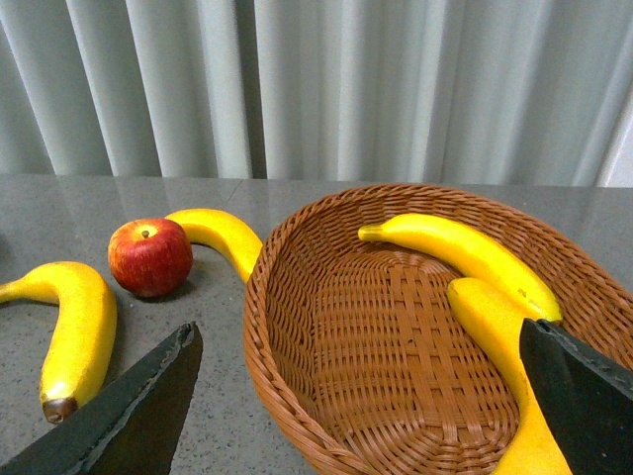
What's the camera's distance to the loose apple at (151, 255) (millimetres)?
336 mm
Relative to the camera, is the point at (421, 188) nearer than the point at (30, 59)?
yes
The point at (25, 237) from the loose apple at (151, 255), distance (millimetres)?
247 mm
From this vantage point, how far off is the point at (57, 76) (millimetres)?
585 mm
